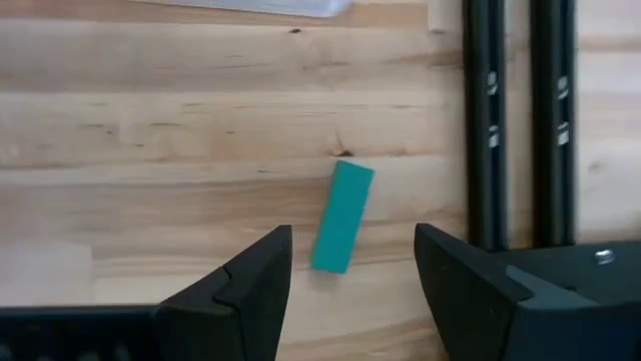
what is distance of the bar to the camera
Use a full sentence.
From the viewpoint of this photo, the bar is 21.5 centimetres away.

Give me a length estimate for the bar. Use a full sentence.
Lengthwise, the bar comes in at around 7.3 centimetres.

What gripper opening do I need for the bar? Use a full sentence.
The width of the bar is 2.5 centimetres.

